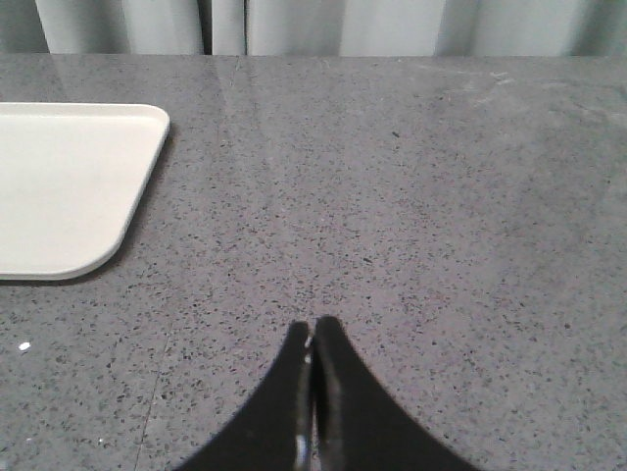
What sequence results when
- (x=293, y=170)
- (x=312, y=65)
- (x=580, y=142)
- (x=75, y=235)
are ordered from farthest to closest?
(x=312, y=65), (x=580, y=142), (x=293, y=170), (x=75, y=235)

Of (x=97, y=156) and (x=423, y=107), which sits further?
(x=423, y=107)

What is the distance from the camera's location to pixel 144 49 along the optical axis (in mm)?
605

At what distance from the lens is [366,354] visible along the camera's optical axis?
272mm

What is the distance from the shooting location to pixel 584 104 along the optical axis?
19.86 inches

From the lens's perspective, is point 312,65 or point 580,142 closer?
point 580,142

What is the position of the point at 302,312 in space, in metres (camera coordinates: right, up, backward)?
(-0.005, -0.054, -0.294)

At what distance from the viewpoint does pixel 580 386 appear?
25.9cm

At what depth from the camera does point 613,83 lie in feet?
1.786

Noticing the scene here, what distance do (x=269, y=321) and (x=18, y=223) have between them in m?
0.203

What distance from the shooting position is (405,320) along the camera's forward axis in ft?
0.953

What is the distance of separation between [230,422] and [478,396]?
0.704 ft

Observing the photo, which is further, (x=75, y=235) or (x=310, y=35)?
(x=310, y=35)

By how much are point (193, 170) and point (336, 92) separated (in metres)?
0.198

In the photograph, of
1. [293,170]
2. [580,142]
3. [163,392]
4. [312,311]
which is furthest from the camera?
[580,142]

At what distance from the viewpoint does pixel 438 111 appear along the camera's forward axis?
0.493m

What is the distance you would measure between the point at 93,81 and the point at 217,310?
0.362 metres

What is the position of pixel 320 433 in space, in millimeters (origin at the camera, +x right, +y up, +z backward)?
(2, -39, -91)

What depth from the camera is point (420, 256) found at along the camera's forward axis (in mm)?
332

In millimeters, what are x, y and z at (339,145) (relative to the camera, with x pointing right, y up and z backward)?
(26, 71, -440)

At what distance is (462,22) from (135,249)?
0.480m

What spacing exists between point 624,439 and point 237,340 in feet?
0.669

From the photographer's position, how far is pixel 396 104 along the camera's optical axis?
50.3cm
